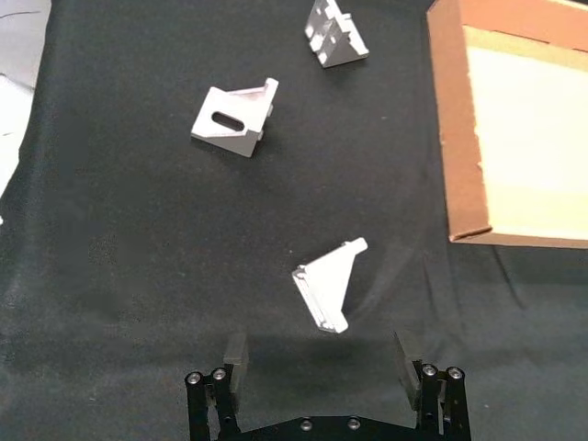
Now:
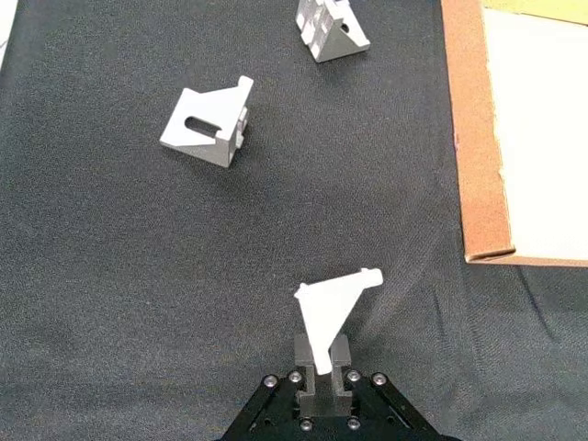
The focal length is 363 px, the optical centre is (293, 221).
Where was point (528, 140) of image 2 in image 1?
[501, 139]
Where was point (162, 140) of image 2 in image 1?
[193, 131]
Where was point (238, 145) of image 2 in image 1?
[259, 138]
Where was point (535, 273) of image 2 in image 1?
[507, 252]
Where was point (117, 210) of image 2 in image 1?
[153, 193]
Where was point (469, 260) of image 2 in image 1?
[452, 240]
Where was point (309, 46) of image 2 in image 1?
[316, 53]
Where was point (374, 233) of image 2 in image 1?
[374, 216]
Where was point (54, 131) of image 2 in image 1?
[95, 122]
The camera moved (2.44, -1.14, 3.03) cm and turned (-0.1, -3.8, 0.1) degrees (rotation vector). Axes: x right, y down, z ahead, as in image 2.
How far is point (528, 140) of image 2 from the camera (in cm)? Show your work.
In image 1: (501, 139)
Lens distortion: small
With the camera's turn undone = (501, 139) rotated by (0.1, 3.8, -0.1) degrees = (534, 134)
Parallax in x = 534 - 528 = 6 px, too small to triangulate
Depth by eye: about 25.5 cm
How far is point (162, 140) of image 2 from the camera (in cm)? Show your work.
In image 1: (193, 131)
Lens distortion: small
With the camera's turn undone = (193, 131) rotated by (0.1, 3.8, -0.1) degrees = (218, 132)
Parallax in x = 218 - 162 = 56 px
Pixels from centre = 218 - 293 = -75 px
Depth = (focal length * move right - pixels from centre * move ahead) / parallax = (363 * 2.44 - (-75) * 3.03) / 56 = (885.72 - (-227.25)) / 56 = 1112.97 / 56 = 19.9 cm
